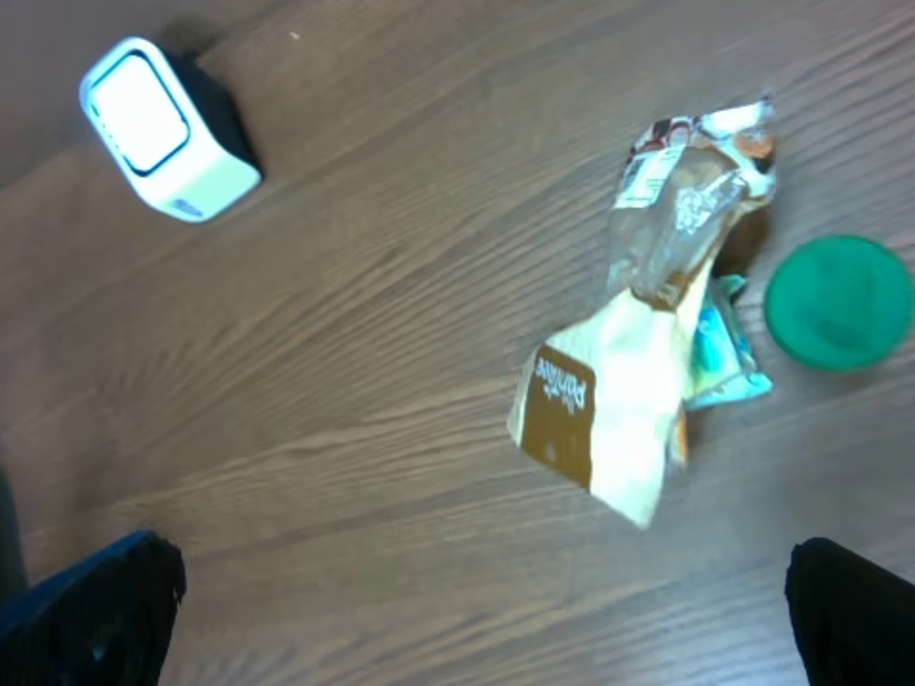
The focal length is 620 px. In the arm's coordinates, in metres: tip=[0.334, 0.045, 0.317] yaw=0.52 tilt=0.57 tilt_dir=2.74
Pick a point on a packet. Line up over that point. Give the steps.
Packet: at (609, 382)
Going straight down, the gripper lands at: (657, 421)
Offset right in the image ≈ -0.025 m
Offset up in the image ≈ 0.018 m
Image right, in the arm's axes = (cos(yaw), sin(yaw)) = (cos(0.52), sin(0.52)) = (0.868, 0.497)
Image up, in the arm's axes = (-sin(yaw), cos(yaw)) = (-0.497, 0.868)
Move = offset right × image right + offset up × image up = -0.025 × (0.868, 0.497) + 0.018 × (-0.497, 0.868) = (-0.031, 0.003) m
New position = tip + move = (0.334, 0.045) + (-0.031, 0.003) = (0.303, 0.048) m
Length of the move = √((-0.031)² + 0.003²) = 0.031 m
Lined up before moving (within 0.02 m)? 0.031 ≥ 0.02, so no
